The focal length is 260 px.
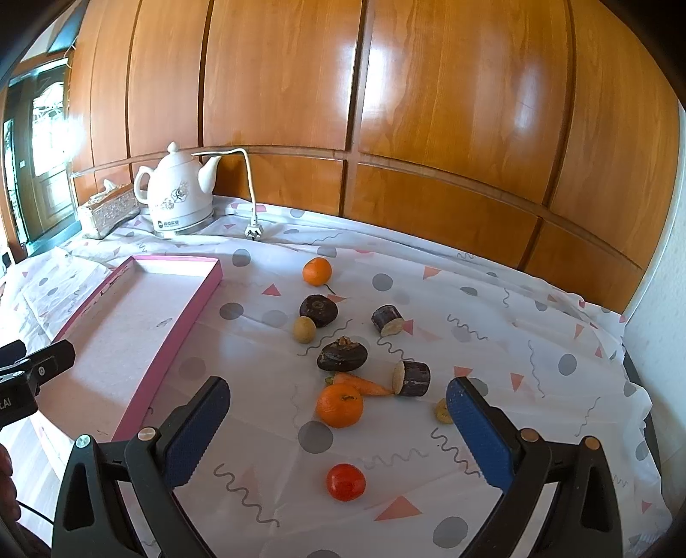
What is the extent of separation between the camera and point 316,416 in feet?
0.716

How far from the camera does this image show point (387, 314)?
0.301m

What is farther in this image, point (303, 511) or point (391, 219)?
point (391, 219)

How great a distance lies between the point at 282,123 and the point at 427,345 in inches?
18.65

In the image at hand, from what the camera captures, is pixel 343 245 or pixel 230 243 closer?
pixel 230 243

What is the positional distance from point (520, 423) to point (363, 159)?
47.8 cm

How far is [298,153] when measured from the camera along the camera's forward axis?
1.519ft

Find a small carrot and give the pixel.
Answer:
(362, 385)

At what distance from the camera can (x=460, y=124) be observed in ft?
1.102

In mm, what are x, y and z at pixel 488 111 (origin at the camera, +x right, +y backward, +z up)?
(252, -303, 315)

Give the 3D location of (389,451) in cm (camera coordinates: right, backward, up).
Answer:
(4.5, -19.7, -13.0)

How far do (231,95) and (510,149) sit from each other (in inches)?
22.20

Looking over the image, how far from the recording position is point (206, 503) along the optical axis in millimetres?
137

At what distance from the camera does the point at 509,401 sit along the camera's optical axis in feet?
0.791

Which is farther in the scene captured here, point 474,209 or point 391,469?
point 474,209

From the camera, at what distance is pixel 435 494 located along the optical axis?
0.534 ft

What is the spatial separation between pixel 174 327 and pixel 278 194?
0.386m

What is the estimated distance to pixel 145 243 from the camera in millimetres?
418
